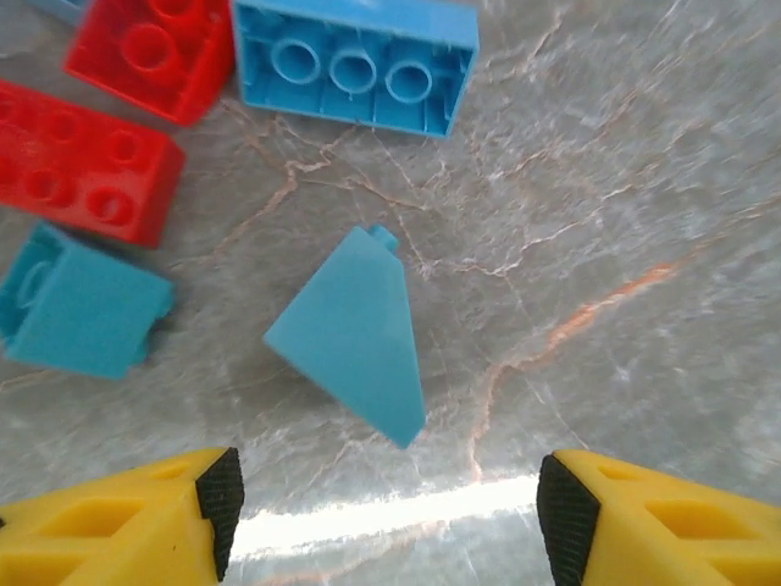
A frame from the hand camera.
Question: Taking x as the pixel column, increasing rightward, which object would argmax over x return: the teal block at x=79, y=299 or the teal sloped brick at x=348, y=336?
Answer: the teal sloped brick

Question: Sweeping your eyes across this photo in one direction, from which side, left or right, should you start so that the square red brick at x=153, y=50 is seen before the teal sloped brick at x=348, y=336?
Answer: left

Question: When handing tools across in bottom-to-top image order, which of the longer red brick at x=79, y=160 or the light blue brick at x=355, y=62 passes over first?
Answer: the longer red brick

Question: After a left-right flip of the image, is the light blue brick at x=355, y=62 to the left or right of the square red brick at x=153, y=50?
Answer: left

